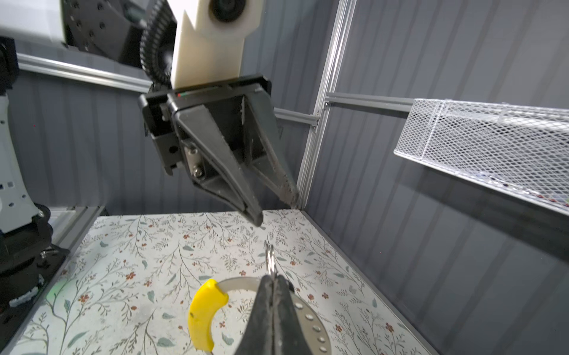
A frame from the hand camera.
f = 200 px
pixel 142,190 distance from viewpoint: 0.681 m
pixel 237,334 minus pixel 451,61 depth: -0.063 m
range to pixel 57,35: 0.203 m
